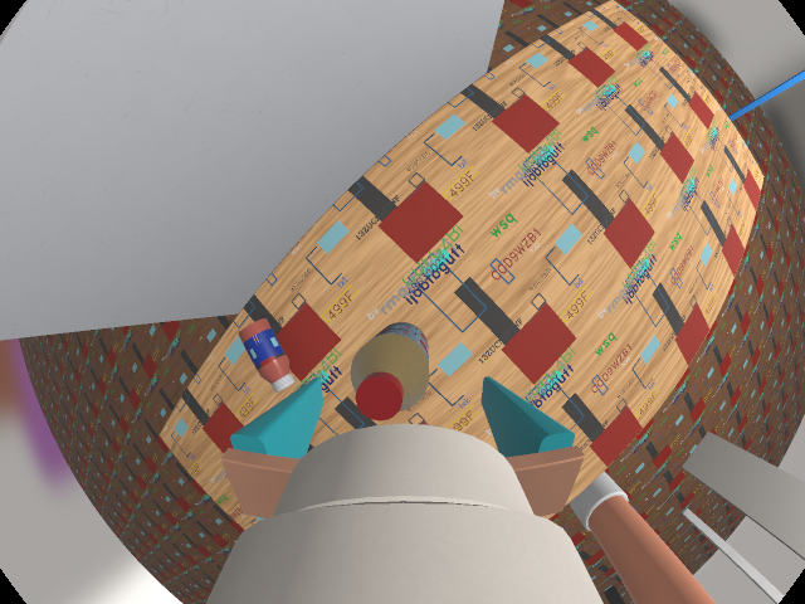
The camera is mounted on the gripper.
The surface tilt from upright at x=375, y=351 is 28°.
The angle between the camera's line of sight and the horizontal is 85°.
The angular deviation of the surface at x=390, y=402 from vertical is 90°.
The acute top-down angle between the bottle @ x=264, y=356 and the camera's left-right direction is 59°.
